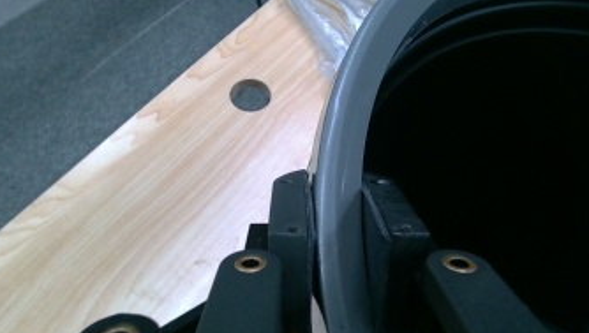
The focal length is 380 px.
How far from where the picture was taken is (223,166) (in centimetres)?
41.9

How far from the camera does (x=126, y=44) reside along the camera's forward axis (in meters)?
1.345

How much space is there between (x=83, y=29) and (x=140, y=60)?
0.850 ft

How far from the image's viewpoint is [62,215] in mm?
380

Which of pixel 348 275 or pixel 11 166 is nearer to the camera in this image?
pixel 348 275

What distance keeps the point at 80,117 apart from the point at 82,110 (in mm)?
28

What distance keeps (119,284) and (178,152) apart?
149 millimetres

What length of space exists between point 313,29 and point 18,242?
16.38 inches

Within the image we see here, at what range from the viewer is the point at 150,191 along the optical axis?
400 mm

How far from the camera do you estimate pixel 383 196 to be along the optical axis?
3.46 inches

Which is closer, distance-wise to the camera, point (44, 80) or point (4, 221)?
point (4, 221)

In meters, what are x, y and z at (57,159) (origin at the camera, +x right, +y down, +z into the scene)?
(-0.694, -0.020, 1.123)

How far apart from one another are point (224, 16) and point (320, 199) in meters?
1.485

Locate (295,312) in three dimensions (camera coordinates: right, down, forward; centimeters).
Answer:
(0.0, 3.0, 7.7)

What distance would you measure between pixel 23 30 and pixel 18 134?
435 millimetres

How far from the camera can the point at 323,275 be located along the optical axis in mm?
83

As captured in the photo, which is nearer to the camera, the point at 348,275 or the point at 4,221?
the point at 348,275

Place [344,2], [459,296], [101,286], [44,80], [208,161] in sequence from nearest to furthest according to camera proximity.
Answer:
[459,296], [101,286], [208,161], [344,2], [44,80]

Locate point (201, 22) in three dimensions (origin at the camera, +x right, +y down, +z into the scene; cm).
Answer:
(-33.7, -52.6, 141.9)

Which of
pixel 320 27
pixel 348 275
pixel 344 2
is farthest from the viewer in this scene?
pixel 320 27

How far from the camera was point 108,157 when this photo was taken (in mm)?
415

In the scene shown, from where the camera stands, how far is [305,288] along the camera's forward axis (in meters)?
0.076

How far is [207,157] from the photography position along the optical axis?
423 mm
